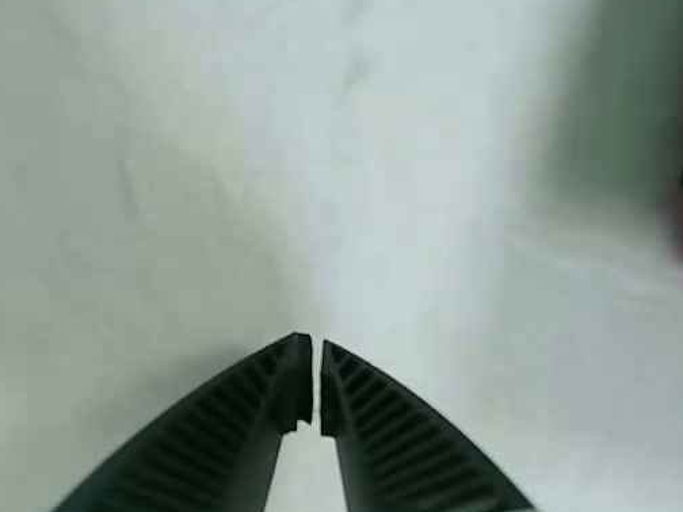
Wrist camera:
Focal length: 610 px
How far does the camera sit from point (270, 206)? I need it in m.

about 0.134 metres

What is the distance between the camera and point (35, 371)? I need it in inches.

about 5.1 inches

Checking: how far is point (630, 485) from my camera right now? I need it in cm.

about 14.5 centimetres

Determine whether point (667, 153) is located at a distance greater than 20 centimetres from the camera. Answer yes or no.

no

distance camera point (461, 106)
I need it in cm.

about 13.9 centimetres

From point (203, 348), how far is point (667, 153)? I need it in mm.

about 116 millimetres

